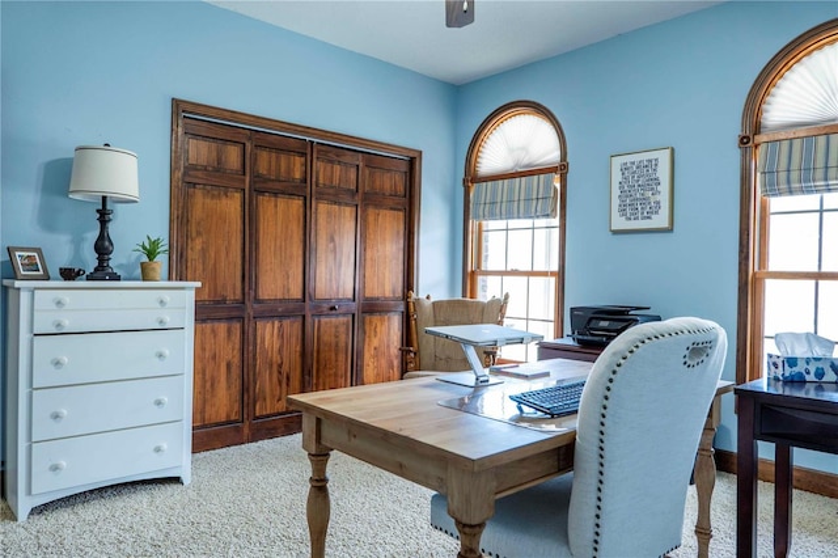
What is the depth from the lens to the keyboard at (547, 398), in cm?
174.5
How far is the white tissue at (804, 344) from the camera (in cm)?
211.1
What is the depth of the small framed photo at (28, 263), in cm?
280.7
